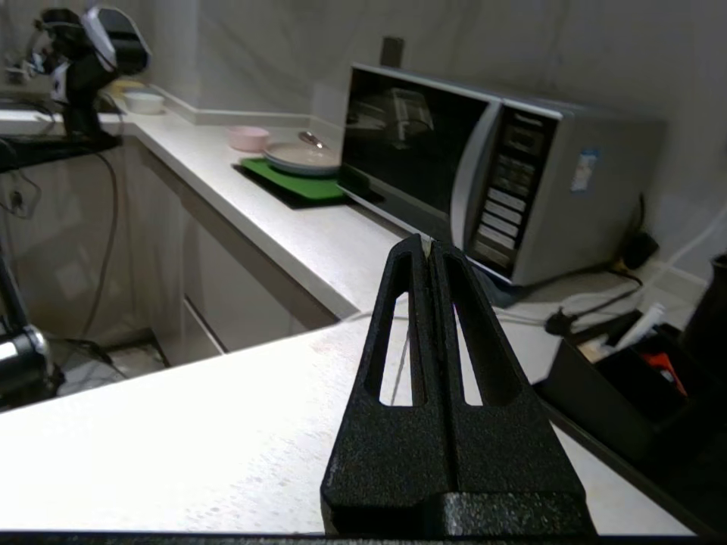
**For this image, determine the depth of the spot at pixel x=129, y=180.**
5.2 ft

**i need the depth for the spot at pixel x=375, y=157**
3.1 ft

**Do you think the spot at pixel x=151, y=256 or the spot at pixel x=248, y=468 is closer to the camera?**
the spot at pixel x=248, y=468

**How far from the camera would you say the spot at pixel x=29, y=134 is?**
4.1 ft

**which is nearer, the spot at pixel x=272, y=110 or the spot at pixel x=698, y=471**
the spot at pixel x=698, y=471

